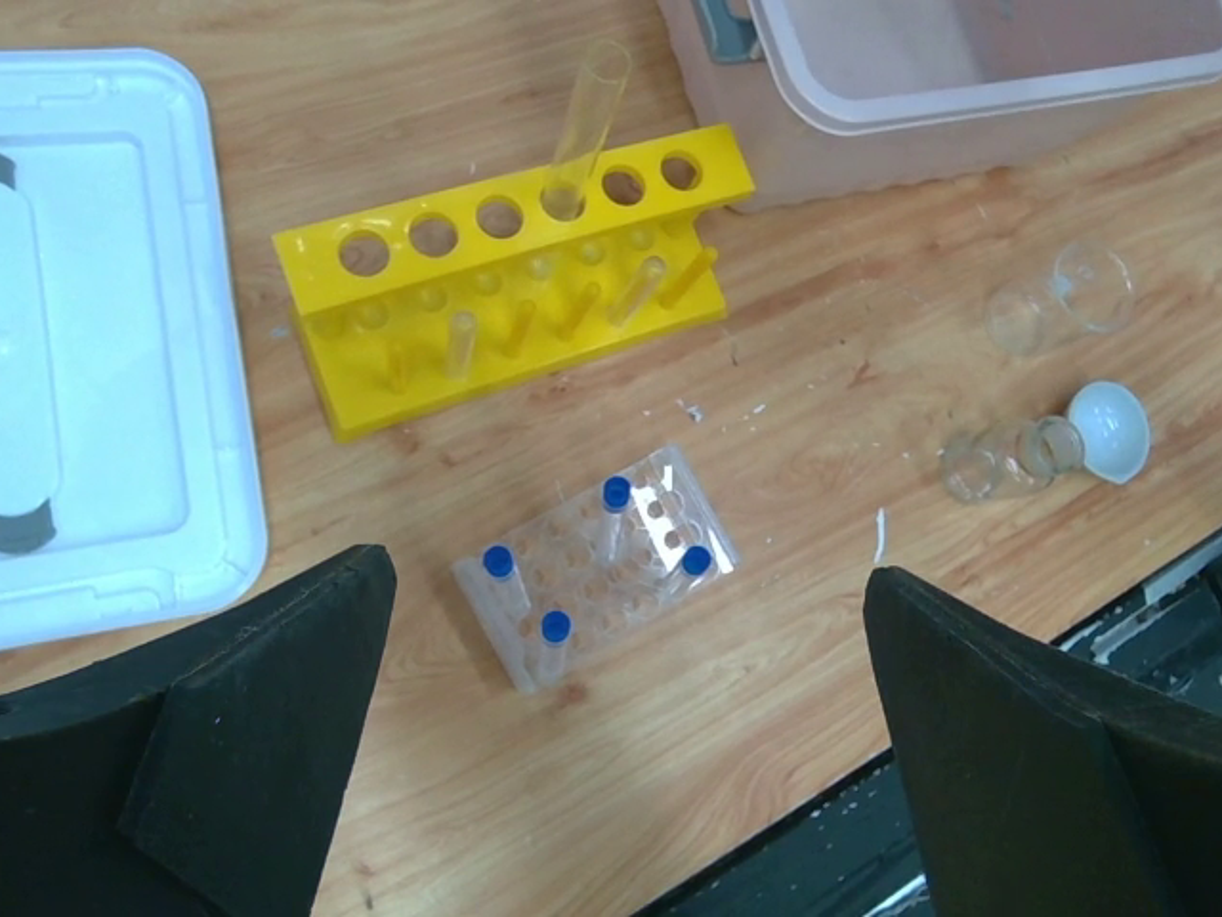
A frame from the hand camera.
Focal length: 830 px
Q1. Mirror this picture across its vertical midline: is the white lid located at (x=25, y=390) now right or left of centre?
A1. right

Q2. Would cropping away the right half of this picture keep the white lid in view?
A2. yes

